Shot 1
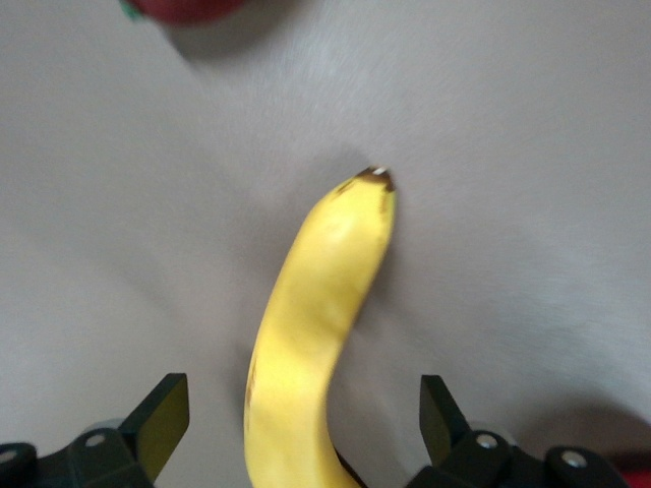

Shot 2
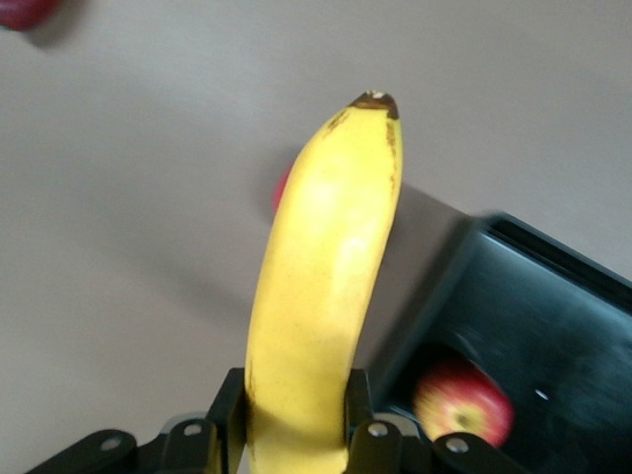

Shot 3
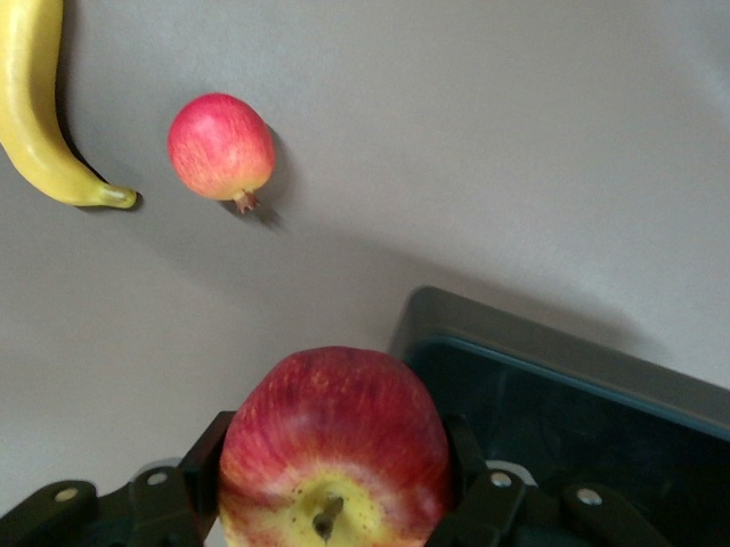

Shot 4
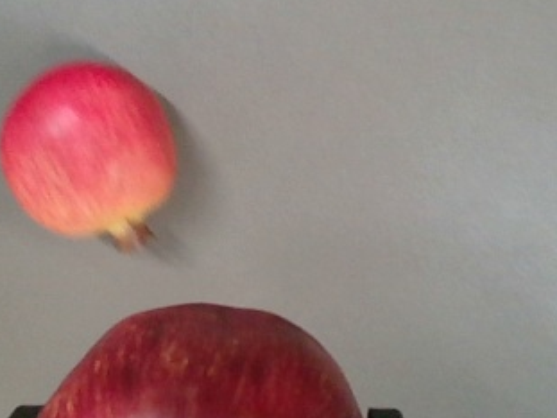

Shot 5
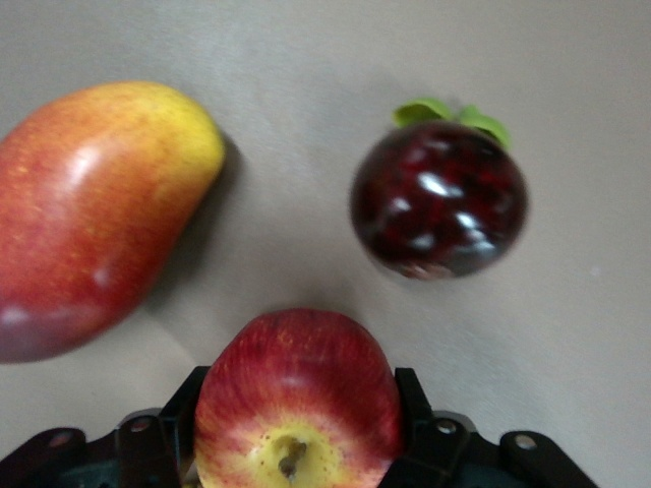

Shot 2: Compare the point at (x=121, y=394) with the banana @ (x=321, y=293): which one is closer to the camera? banana @ (x=321, y=293)
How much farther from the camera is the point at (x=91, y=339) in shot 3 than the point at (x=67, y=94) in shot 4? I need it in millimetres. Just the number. 122
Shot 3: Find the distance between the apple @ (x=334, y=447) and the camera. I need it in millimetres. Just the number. 118
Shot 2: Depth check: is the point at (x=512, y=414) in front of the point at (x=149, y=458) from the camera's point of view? no
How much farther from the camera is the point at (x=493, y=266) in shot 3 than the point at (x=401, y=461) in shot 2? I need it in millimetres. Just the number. 283
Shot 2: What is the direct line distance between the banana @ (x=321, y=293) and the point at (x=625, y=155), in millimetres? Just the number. 365
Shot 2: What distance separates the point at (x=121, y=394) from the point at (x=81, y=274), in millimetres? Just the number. 125
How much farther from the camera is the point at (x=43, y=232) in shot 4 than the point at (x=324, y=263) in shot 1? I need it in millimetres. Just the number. 208
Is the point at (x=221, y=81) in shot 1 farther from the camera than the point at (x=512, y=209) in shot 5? yes
